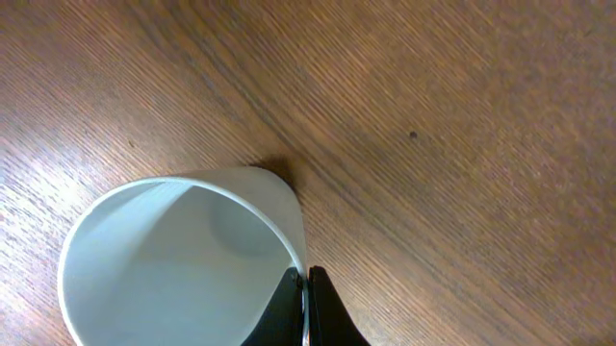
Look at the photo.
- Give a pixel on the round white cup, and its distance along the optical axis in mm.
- (174, 269), 138 millimetres
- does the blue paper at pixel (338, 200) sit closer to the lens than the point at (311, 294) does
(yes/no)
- The camera can't see the blue paper from here.
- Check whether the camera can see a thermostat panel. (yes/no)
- No
